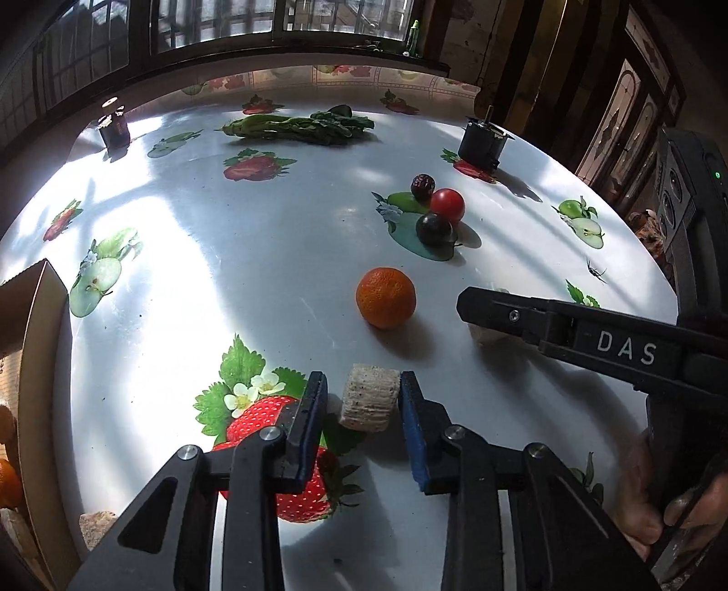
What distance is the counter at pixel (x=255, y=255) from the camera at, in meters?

Depth: 0.169 meters.

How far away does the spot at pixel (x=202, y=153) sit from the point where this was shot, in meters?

0.256 meters from the camera.

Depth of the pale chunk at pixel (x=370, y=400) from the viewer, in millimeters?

106 millimeters or so.

